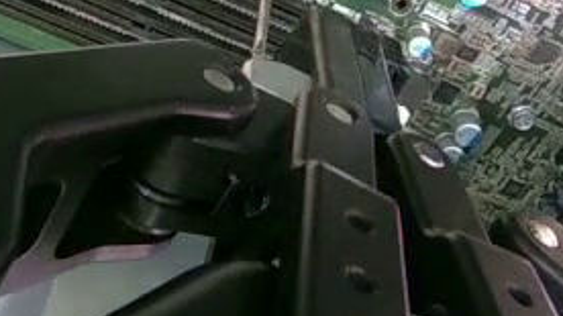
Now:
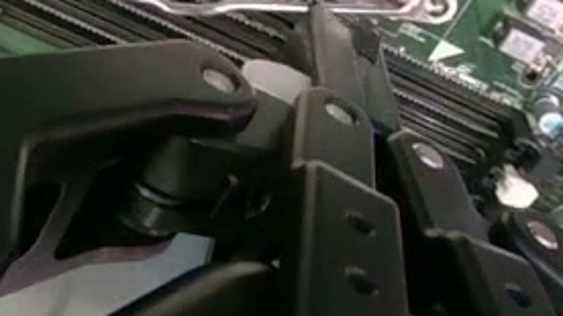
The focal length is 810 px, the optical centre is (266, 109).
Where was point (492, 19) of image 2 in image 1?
out of view
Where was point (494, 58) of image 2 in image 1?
out of view
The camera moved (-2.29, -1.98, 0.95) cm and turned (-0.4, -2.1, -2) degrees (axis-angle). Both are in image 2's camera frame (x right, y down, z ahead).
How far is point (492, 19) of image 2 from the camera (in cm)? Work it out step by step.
Same point in image 1: out of view, so can't triangulate
Depth ~ 19.9 cm
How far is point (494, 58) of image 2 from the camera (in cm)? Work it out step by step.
Same point in image 1: out of view, so can't triangulate
Depth ~ 20.5 cm
